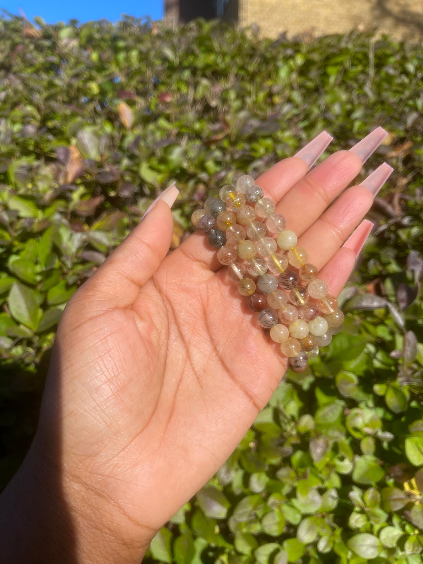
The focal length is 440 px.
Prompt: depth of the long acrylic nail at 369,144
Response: That's 18.9 cm.

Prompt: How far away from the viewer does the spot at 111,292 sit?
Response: 14.0 cm, roughly.

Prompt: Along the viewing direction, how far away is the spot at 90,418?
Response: The camera is 13.3 cm from the spot at 90,418.

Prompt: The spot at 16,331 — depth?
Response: It's roughly 15.1 cm from the lens.

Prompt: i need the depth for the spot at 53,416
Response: The depth is 13.3 cm.

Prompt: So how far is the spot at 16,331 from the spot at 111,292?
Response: 4.0 cm or so.

